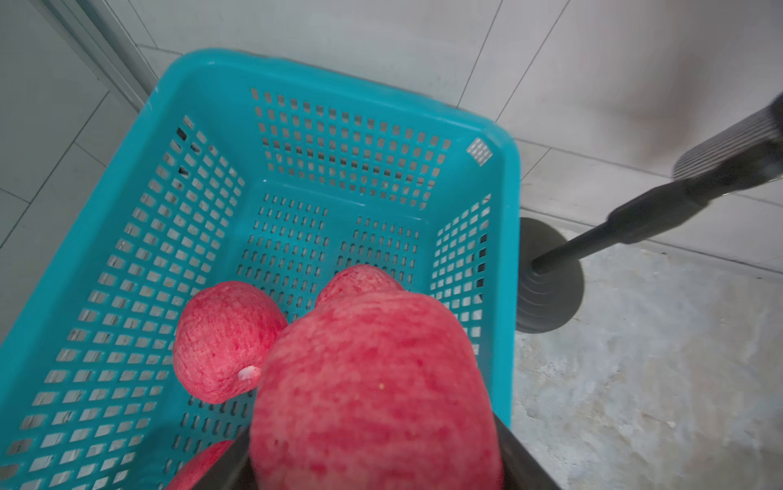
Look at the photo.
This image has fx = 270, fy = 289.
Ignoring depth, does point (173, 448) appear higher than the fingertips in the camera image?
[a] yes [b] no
[b]
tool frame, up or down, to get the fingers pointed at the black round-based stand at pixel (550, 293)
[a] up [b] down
[b]
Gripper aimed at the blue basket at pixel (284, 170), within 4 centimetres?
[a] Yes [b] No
[b]
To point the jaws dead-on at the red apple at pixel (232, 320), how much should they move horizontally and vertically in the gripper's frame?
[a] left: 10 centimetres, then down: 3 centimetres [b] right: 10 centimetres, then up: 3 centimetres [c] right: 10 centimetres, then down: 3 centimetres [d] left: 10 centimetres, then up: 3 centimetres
[a]
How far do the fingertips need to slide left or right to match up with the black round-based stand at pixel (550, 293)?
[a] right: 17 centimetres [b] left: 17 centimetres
[a]
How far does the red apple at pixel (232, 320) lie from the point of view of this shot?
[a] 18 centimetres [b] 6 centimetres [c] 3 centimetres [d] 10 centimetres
[a]
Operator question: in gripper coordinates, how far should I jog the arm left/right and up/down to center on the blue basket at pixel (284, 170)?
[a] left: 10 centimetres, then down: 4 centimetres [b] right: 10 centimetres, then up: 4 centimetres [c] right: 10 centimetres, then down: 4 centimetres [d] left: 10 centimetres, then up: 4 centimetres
[d]
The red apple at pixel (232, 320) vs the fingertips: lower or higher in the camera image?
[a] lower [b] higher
[b]
